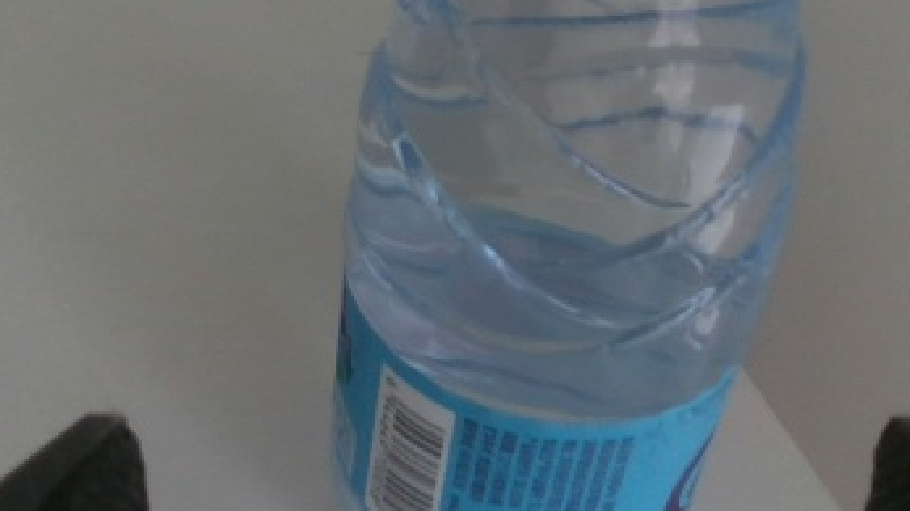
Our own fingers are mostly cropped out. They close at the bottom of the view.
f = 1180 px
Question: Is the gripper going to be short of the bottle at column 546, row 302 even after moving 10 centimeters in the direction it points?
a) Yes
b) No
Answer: b

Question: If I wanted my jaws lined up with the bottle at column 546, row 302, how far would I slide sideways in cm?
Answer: 0.7 centimeters to the right

